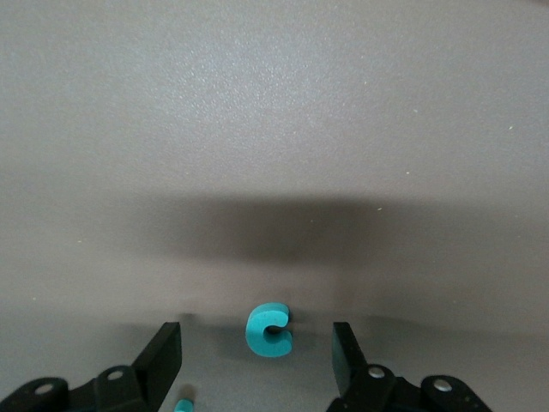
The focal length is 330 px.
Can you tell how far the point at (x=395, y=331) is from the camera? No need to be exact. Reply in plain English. The depth of the point at (x=395, y=331) is 0.17 meters.
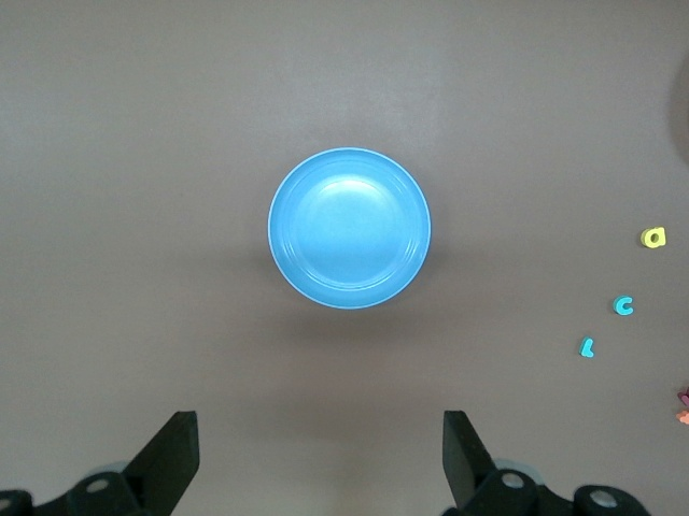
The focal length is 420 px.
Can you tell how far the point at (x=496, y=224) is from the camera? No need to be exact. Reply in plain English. The depth of the point at (x=496, y=224) is 0.53 meters.
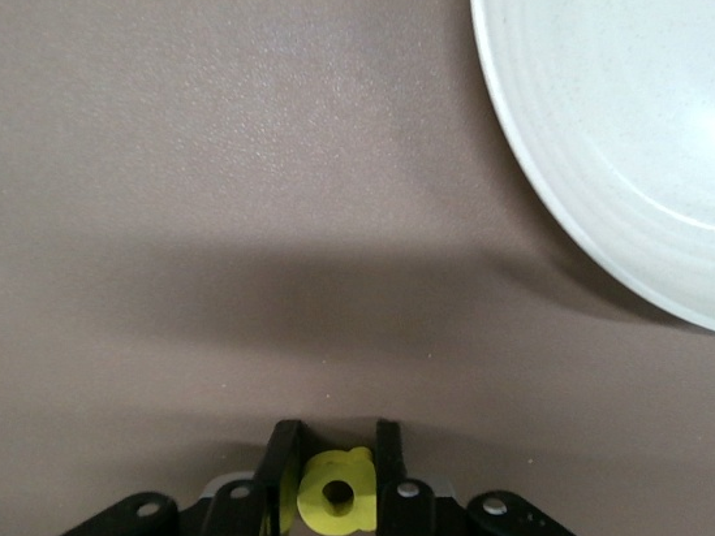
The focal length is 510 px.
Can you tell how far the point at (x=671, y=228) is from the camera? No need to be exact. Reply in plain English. The depth of the point at (x=671, y=228) is 0.15 meters.
